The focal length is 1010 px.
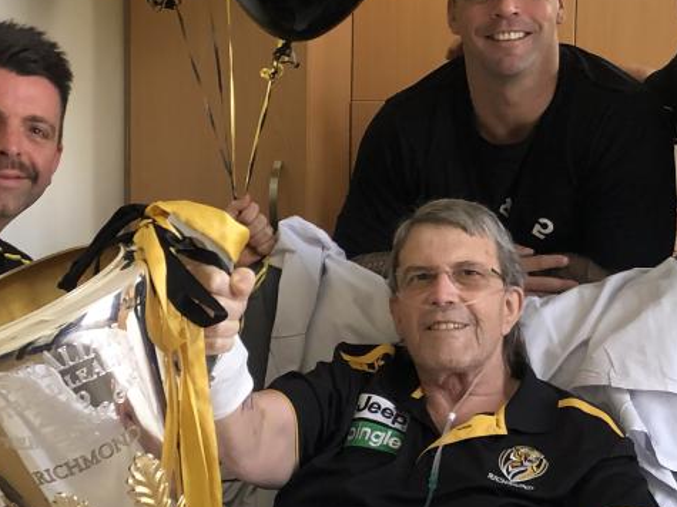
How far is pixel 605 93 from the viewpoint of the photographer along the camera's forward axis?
1966mm

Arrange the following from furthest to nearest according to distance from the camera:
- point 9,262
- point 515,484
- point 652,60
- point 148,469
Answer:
1. point 652,60
2. point 9,262
3. point 515,484
4. point 148,469

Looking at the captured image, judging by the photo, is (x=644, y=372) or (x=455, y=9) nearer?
(x=644, y=372)

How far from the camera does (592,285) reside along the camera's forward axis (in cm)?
180

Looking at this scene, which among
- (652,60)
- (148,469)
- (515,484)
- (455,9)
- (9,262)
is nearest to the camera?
(148,469)

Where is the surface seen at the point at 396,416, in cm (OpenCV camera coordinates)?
(9, 25, 155)

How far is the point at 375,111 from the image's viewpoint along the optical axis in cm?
264

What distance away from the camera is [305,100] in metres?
2.46

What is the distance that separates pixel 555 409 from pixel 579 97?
712mm

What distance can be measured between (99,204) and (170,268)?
5.33ft

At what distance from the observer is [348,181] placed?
2.66 meters

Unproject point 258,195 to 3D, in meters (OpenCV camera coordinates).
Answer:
(-0.20, -0.15, 2.57)

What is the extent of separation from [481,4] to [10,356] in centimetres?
131

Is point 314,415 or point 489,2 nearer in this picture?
point 314,415

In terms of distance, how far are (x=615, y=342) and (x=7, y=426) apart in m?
1.01

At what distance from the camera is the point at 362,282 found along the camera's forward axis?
6.16ft

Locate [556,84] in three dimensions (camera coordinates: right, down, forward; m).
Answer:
(0.44, -0.34, 2.02)

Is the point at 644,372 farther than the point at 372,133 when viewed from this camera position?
No

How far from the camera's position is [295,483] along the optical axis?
59.8 inches

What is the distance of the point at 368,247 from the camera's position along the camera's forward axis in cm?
206

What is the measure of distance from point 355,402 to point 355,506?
0.17 m

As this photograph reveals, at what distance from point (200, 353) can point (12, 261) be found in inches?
30.1

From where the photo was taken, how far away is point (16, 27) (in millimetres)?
1674
